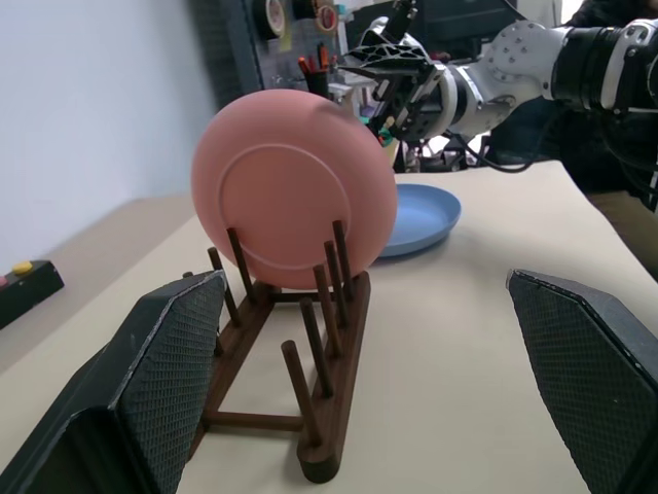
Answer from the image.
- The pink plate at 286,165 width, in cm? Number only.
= 17.3
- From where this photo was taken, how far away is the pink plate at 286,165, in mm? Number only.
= 319
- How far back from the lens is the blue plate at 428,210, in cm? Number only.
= 53.8
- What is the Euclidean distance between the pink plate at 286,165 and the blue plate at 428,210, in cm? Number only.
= 27.4
